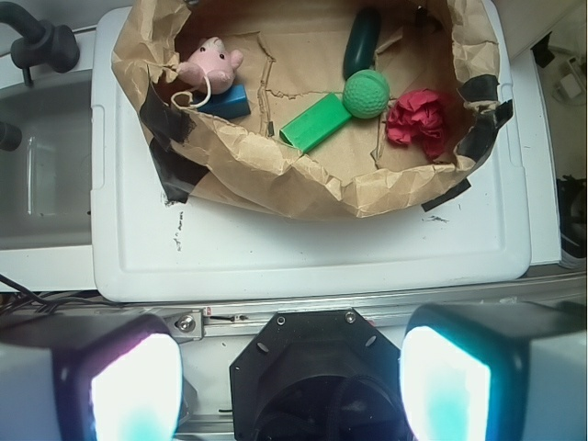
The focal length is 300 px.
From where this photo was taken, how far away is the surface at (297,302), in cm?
~29.4 cm
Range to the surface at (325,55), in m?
~0.286 m
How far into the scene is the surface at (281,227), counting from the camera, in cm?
~29.7 cm
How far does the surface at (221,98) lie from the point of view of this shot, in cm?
~25.7 cm
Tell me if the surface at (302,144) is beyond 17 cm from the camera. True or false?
true
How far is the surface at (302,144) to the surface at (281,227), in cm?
~8.1 cm
